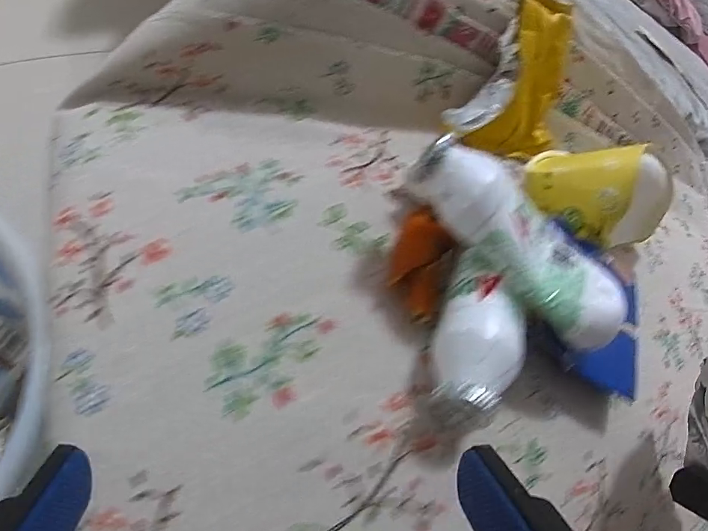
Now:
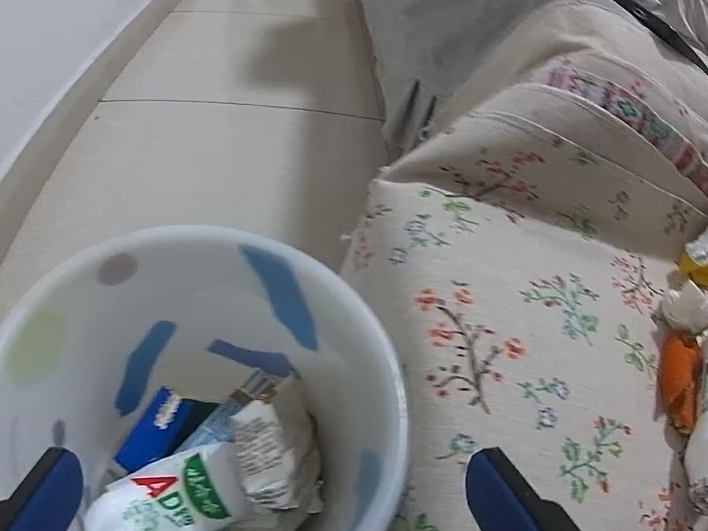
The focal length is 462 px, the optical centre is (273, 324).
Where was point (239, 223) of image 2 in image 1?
[42, 175]
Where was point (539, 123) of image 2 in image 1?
[209, 10]
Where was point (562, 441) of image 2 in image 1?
[213, 348]
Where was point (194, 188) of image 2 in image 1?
[1, 149]
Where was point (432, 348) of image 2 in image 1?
[57, 269]
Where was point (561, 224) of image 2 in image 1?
[262, 110]
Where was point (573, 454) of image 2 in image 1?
[230, 362]
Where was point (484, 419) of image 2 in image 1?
[101, 335]
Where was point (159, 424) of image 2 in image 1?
out of view
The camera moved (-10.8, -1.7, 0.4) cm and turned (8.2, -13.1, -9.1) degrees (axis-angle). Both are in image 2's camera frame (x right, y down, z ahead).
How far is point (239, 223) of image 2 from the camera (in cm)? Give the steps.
Match in image 1: (42, 175)
Lens distortion: too large to triangulate
Depth ≈ 65.3 cm
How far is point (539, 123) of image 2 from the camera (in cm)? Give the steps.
Match in image 1: (209, 10)
Lens distortion: too large to triangulate
Depth ≈ 20.3 cm
